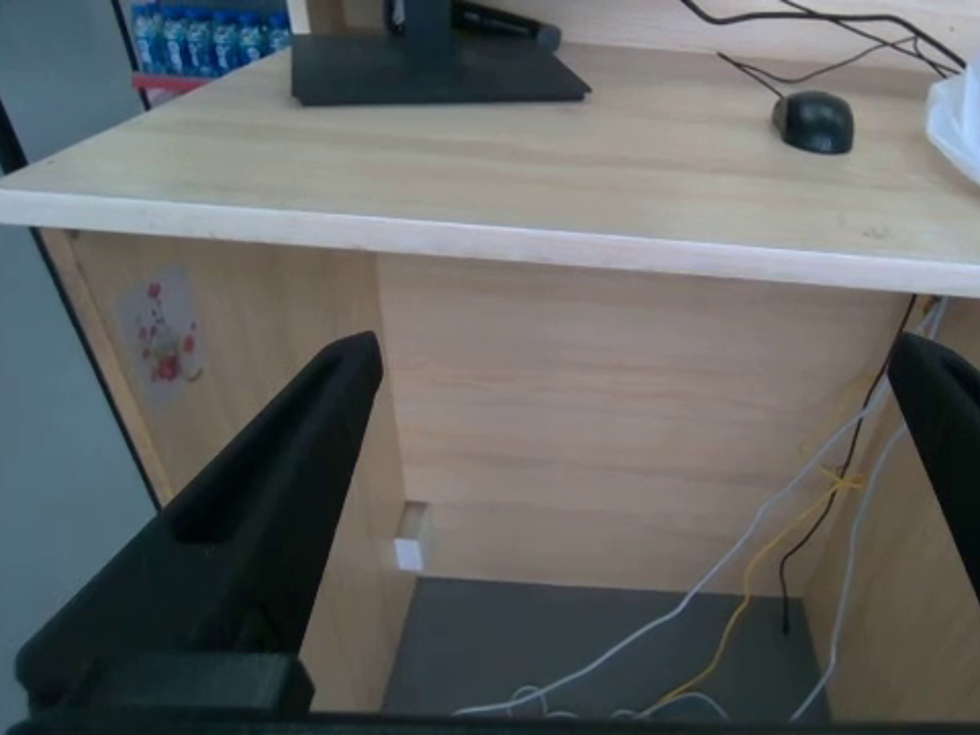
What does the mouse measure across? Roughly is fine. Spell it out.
Five centimetres.
